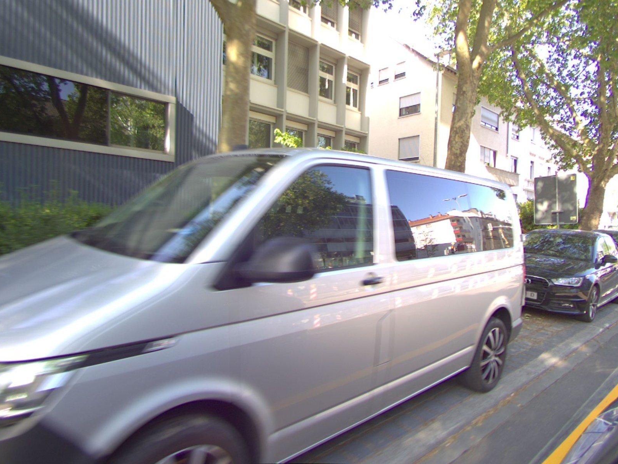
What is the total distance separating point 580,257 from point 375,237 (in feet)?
19.7

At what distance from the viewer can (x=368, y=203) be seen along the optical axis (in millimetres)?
2467

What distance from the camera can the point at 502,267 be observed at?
3511 mm

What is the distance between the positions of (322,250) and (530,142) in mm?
40321

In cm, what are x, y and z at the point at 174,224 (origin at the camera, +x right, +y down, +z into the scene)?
(-65, -4, 184)

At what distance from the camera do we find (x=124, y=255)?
1694 mm

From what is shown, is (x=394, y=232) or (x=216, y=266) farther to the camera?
(x=216, y=266)

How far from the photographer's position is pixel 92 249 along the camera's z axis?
1.76 metres

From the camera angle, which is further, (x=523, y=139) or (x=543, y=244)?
(x=523, y=139)

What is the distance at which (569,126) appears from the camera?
939 inches

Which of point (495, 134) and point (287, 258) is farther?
point (495, 134)

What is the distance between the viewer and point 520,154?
34.9 meters

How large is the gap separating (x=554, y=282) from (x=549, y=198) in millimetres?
8575

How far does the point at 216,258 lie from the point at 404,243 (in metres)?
1.77

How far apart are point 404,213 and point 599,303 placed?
6011 mm

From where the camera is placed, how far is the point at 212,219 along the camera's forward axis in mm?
1788

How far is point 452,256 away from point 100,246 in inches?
92.5

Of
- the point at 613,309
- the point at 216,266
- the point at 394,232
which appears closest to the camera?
the point at 394,232

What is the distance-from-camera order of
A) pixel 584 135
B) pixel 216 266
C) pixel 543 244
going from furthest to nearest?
pixel 584 135
pixel 543 244
pixel 216 266

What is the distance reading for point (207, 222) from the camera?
69.9 inches

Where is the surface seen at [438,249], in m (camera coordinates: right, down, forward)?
(0.87, 0.11, 2.60)

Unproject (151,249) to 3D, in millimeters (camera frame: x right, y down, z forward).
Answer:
(-712, 79, 1714)

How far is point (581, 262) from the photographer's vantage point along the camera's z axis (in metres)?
6.42
